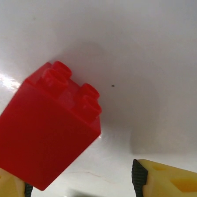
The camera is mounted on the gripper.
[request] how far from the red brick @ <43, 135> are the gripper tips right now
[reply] 45 mm
